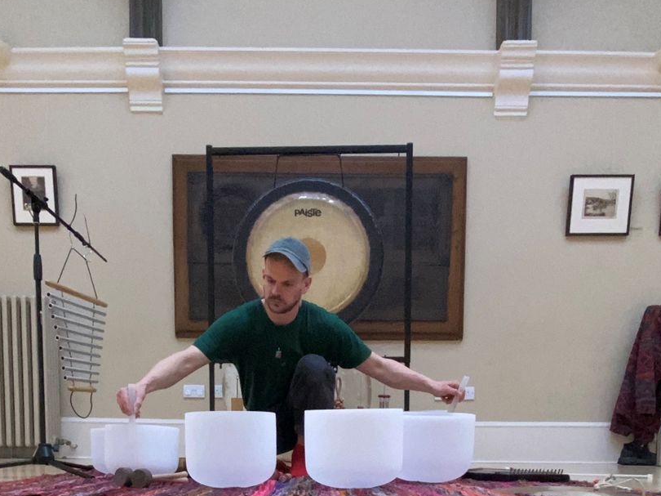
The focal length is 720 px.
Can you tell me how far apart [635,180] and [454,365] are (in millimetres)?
1279

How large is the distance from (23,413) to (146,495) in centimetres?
186

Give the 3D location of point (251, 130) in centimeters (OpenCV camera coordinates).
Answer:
(-39, -58, 359)

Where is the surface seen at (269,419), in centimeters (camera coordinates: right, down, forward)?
(-15, 43, 178)

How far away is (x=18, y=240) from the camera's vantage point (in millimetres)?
3549

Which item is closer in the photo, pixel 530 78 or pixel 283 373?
pixel 283 373

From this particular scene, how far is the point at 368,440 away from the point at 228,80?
92.0 inches

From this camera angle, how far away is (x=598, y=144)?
3576mm

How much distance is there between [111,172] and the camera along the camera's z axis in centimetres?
356

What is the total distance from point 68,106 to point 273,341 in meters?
2.07

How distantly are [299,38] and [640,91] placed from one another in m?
1.71

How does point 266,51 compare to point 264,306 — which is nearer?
point 264,306

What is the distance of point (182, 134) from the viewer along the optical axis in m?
3.58

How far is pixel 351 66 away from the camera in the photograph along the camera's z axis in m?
3.57

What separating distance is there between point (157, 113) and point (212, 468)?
87.9 inches

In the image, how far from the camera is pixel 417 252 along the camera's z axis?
3535 mm

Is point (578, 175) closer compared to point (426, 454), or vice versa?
point (426, 454)

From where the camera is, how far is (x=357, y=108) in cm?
361

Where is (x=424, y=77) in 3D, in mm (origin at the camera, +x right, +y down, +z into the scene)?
(466, -841, 3584)

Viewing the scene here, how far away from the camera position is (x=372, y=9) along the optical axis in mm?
3647

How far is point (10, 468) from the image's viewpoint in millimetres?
2799
